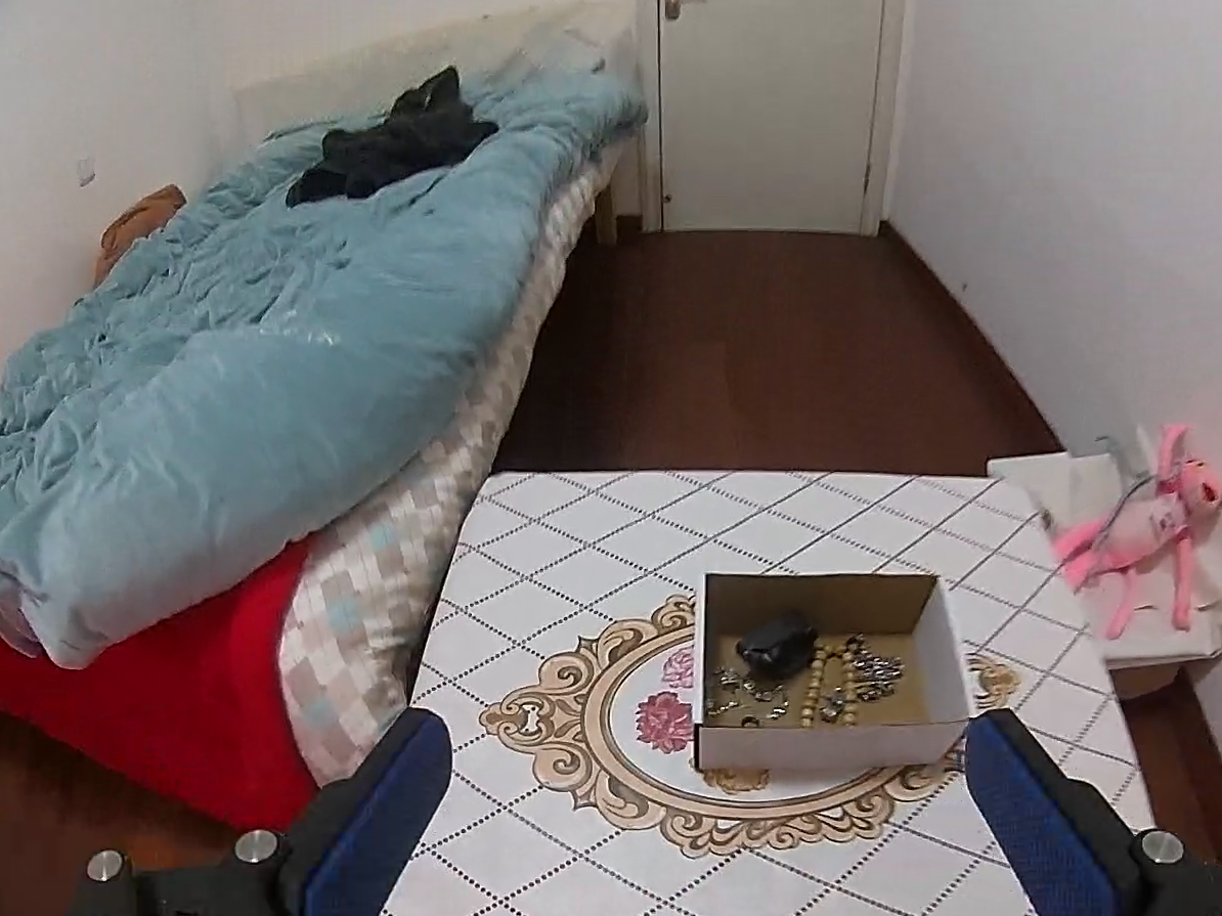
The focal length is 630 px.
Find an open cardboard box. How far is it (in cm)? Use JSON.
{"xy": [945, 653], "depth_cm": 40.8}
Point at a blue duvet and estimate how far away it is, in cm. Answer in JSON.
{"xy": [238, 387], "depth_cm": 42.9}
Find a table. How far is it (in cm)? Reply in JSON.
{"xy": [699, 908], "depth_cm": 33.7}
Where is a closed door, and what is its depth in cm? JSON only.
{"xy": [771, 29], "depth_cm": 163.7}
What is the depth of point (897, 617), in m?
0.465
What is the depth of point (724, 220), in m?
2.202
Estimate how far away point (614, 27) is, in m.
1.520
